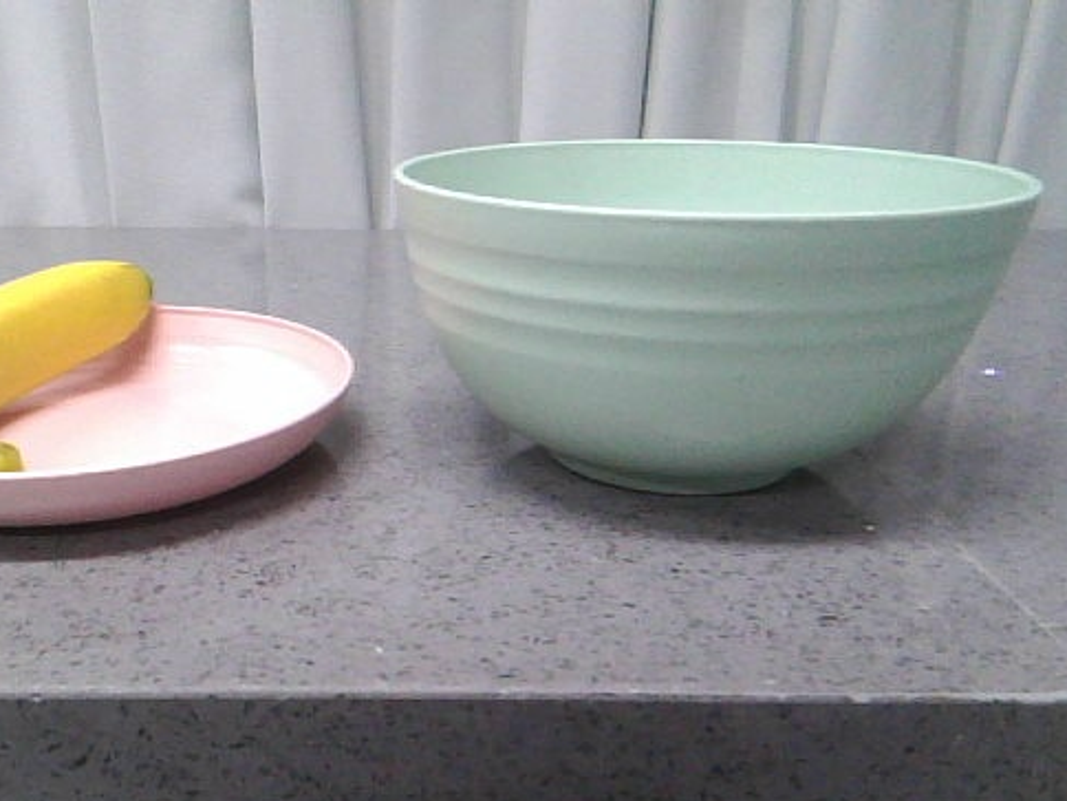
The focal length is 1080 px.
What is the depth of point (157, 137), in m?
0.810
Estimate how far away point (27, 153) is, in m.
0.836
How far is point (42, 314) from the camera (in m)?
0.408
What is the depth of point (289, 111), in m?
0.796
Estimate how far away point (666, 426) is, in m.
0.304
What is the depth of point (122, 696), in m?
0.252
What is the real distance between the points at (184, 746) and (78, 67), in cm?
69.2
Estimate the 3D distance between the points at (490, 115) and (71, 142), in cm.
31.7
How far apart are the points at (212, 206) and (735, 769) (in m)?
0.686
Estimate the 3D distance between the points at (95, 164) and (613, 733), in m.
0.715
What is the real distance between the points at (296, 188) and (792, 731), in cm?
66.9
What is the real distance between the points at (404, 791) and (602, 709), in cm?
5.2
